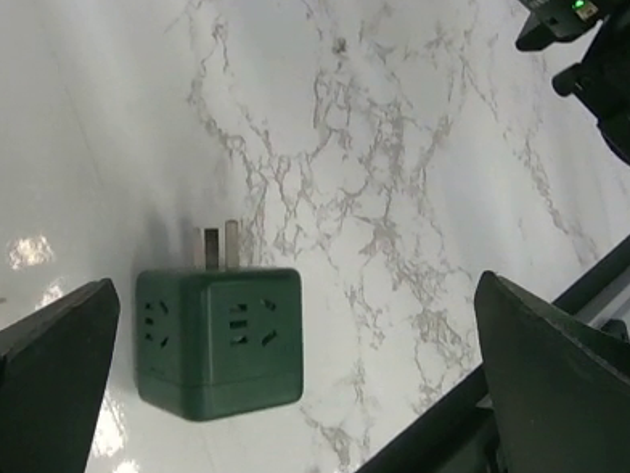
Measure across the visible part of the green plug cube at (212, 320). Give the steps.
True span ≈ 7.0 cm
Edge pixels: (135, 320), (301, 320)
Apparent span = 301 - 135 = 166 px
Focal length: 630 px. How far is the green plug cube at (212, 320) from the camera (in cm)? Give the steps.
Distance = focal length * true span / apparent span = 630 * 7.0 / 166 = 26.6 cm
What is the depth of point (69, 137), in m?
0.267
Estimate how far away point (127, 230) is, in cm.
28.1
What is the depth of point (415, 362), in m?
0.389
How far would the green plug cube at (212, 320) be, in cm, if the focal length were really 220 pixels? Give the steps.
Distance = focal length * true span / apparent span = 220 * 7.0 / 166 = 9.3 cm
